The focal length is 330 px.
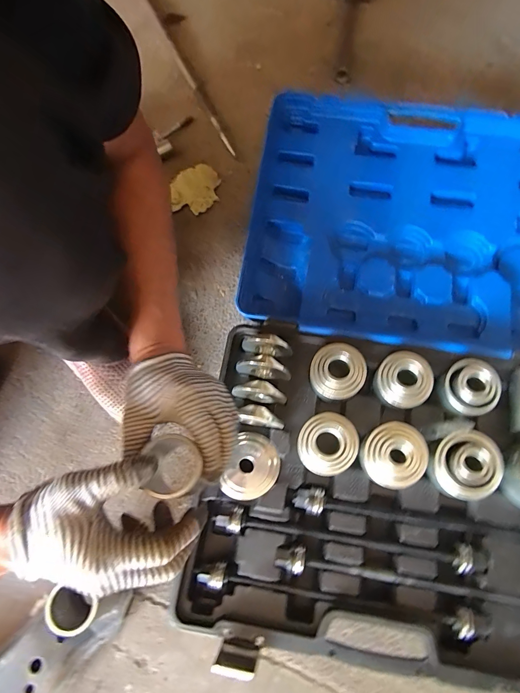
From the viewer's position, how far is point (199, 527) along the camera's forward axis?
0.277 metres

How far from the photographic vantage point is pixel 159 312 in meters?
0.368

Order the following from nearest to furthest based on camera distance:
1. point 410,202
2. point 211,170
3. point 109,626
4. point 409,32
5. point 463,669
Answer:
point 463,669 < point 109,626 < point 410,202 < point 211,170 < point 409,32

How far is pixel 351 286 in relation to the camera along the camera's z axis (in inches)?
20.88

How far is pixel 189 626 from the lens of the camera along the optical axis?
1.188 feet

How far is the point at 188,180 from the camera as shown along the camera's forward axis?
2.084 ft

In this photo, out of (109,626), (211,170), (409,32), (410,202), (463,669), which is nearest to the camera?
(463,669)

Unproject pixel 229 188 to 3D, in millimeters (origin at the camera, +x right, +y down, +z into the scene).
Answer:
(-49, -278, 644)

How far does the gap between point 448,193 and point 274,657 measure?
0.732 metres

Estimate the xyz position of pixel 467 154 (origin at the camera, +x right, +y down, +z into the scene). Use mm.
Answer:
(349, -314, 554)

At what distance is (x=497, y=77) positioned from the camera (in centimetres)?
67.6

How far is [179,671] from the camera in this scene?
387 millimetres

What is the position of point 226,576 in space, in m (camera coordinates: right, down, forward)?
(-0.041, 0.290, 0.386)

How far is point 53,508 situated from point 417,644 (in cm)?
44.7

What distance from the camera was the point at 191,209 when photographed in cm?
63.4

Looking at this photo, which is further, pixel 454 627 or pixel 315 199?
pixel 315 199

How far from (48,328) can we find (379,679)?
527 millimetres

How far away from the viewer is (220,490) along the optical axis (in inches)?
16.87

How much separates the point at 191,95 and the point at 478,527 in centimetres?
87.8

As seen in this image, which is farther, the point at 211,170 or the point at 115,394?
the point at 211,170

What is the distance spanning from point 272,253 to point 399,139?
28.8 cm

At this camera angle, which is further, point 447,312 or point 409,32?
point 409,32

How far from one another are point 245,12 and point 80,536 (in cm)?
99.9
